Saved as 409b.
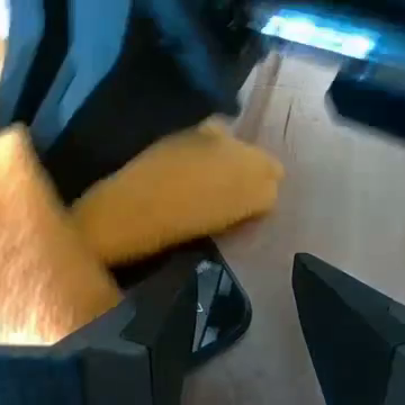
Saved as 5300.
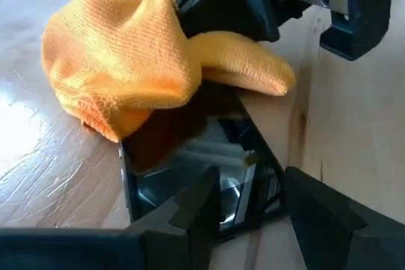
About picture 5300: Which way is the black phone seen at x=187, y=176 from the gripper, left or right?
left
